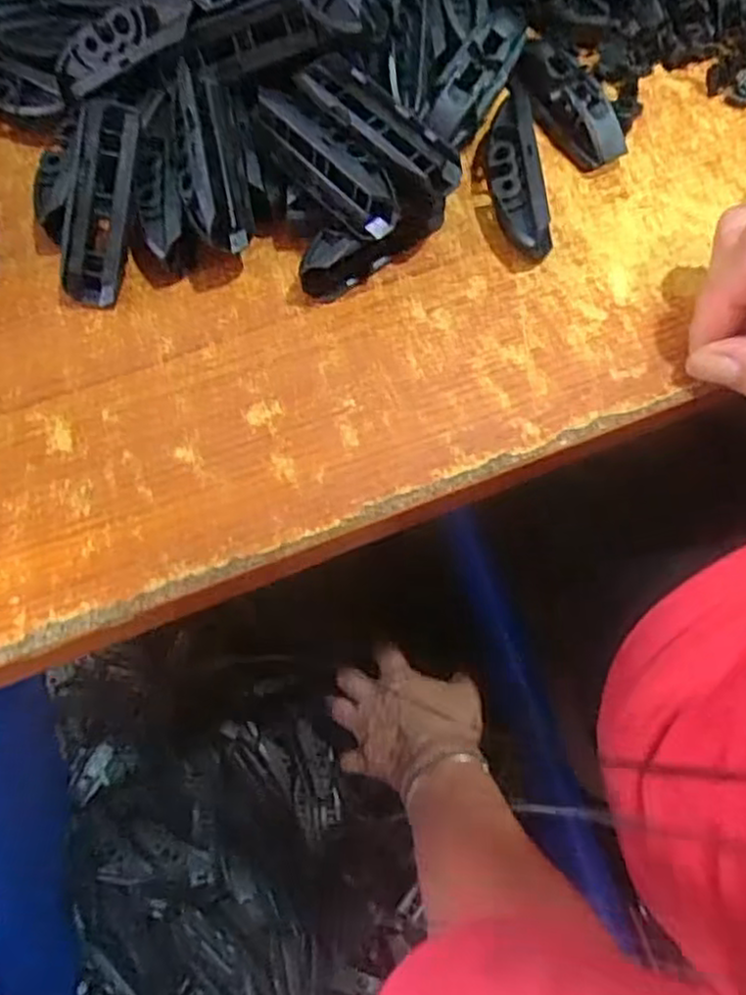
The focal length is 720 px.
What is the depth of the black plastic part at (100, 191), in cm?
27.7
